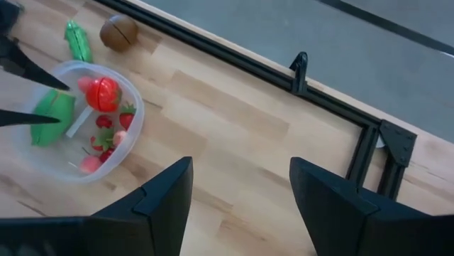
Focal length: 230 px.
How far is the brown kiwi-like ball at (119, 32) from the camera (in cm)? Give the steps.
True size: about 5.9 cm
Edge pixels: (112, 48), (127, 17)
Size in pixels = sqrt((127 - 112)^2 + (48 - 17)^2) = 34 px
Depth = focal length * true size / size in pixels = 230 * 5.9 / 34 = 39.9 cm
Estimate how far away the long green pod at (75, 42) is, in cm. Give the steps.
True size: about 3.2 cm
Edge pixels: (69, 45), (87, 38)
Size in pixels = sqrt((87 - 69)^2 + (45 - 38)^2) = 19 px
Depth = focal length * true size / size in pixels = 230 * 3.2 / 19 = 38.7 cm
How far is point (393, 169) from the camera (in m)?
0.360
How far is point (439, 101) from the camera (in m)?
1.291
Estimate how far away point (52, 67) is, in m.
0.406
